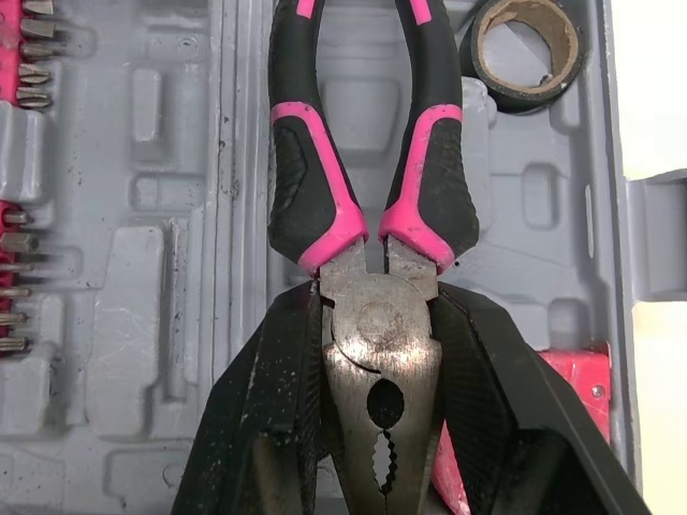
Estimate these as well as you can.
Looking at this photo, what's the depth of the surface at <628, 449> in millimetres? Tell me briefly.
Around 132 mm.
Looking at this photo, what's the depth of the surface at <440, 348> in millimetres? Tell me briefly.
Around 82 mm.
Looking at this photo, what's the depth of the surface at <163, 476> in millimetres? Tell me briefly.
Around 123 mm.
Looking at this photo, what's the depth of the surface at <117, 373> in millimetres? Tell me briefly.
Around 120 mm.
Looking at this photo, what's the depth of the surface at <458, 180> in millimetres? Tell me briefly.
Around 92 mm.
